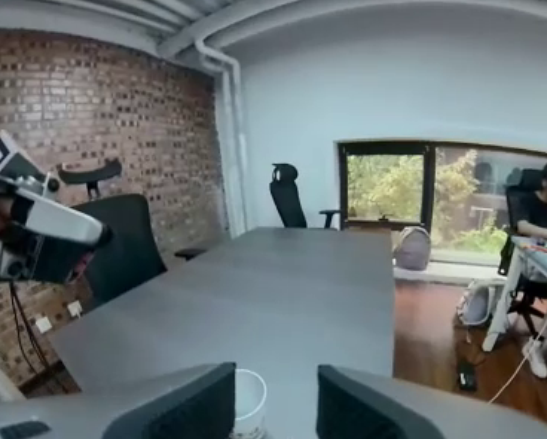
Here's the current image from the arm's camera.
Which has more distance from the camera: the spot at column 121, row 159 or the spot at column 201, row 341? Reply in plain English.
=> the spot at column 121, row 159
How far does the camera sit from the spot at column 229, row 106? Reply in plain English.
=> 2230 mm from the camera.
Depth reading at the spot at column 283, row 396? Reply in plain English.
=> That's 279 mm.
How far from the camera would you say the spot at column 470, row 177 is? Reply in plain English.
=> The camera is 1742 mm from the spot at column 470, row 177.
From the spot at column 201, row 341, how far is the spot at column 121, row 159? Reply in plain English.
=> Close to 1747 mm.
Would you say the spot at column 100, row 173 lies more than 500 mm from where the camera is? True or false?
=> True
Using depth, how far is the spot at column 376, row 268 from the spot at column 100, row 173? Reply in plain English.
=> ~1396 mm
